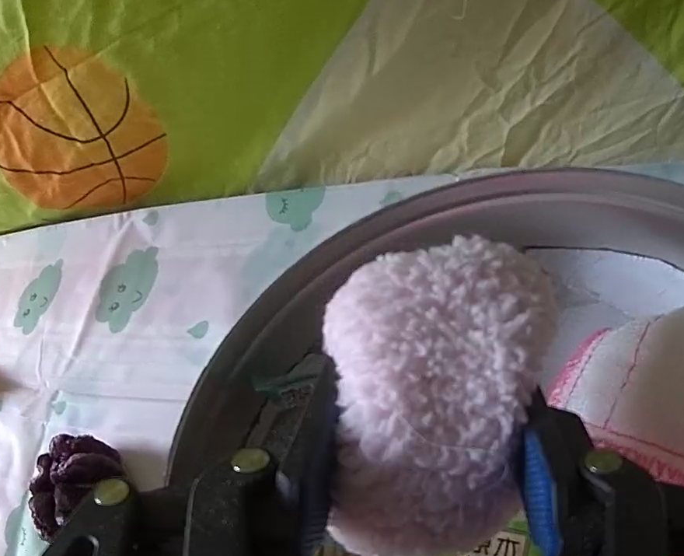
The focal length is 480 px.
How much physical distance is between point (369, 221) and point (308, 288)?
1.39 inches

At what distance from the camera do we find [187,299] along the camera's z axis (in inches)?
10.74

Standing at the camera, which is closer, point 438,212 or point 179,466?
point 179,466

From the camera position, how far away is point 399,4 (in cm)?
21.6

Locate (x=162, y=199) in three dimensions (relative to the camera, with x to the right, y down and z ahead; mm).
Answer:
(-135, -56, 332)

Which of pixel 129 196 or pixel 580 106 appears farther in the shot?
pixel 129 196

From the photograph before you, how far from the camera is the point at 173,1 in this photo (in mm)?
202

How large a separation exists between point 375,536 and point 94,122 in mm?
281

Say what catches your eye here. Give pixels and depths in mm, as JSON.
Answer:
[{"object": "round metal basin", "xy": [634, 207], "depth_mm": 178}, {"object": "purple scrunchie", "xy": [71, 471], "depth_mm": 173}, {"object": "cloud-print sheet", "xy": [75, 312], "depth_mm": 287}]

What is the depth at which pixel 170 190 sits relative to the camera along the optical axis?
326 millimetres

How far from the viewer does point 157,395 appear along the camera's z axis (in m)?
0.231

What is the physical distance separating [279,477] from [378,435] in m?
0.021

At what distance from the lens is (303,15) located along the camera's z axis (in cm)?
21.8

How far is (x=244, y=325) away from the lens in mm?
160

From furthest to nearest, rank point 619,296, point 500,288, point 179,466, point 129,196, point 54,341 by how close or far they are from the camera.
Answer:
point 129,196 → point 54,341 → point 619,296 → point 179,466 → point 500,288

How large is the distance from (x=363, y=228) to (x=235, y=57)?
13.2cm

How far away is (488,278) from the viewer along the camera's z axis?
108 millimetres

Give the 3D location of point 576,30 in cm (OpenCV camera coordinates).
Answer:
(13.1, -14.4, 22.3)
